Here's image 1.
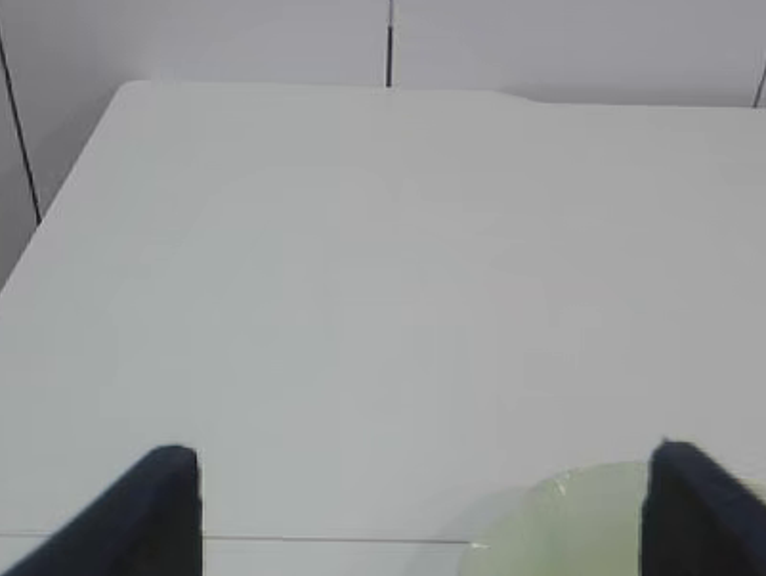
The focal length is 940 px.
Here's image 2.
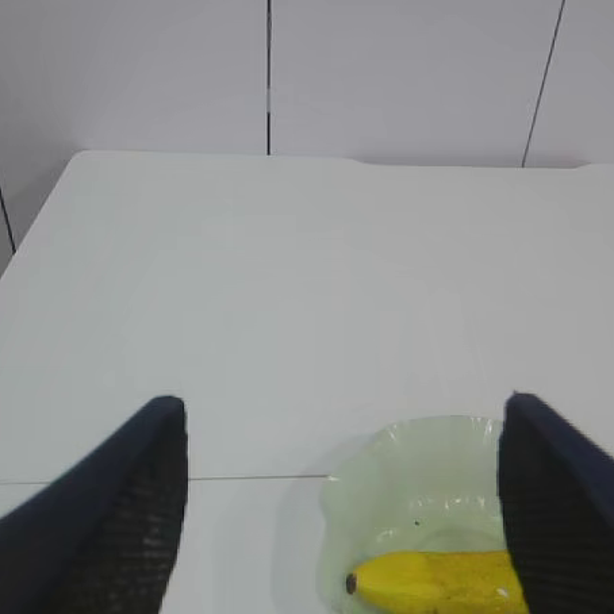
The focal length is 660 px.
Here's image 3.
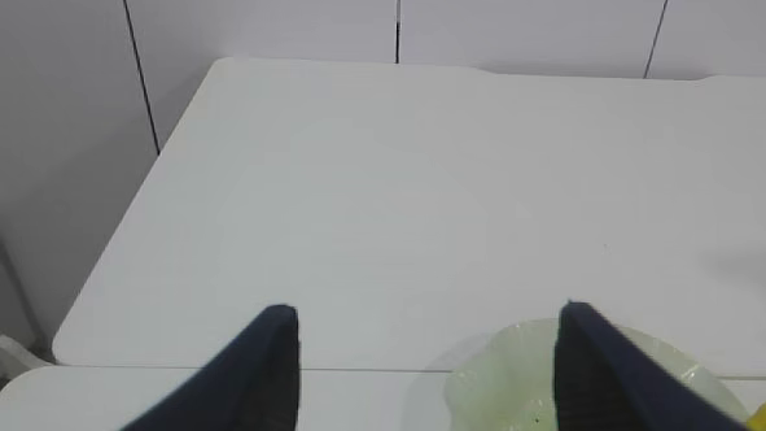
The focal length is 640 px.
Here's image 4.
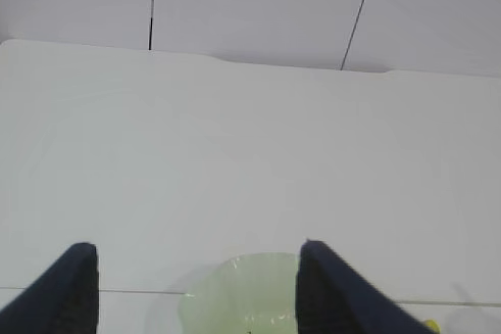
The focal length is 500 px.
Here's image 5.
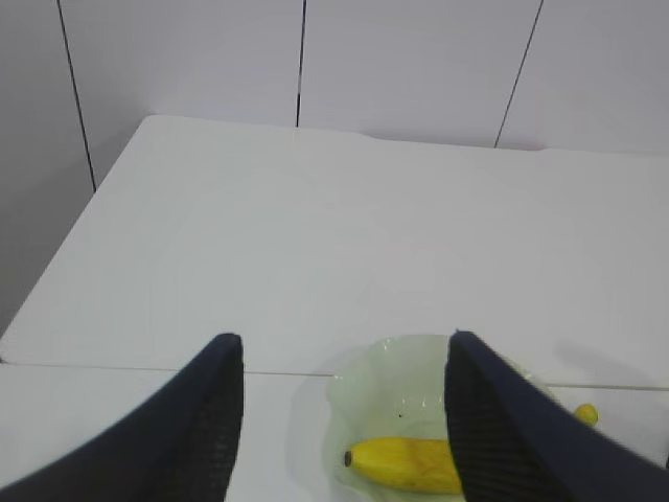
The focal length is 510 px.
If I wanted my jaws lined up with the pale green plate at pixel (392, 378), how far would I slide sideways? Right 1.9 in
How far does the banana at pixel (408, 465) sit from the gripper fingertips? About 12.8 in
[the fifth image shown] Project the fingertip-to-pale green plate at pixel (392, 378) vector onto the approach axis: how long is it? About 11.8 in
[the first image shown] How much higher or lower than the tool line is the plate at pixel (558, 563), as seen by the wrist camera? Down 9.5 in
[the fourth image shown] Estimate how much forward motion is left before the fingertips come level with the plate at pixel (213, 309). About 11.0 in
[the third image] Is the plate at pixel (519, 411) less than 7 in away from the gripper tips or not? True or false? False
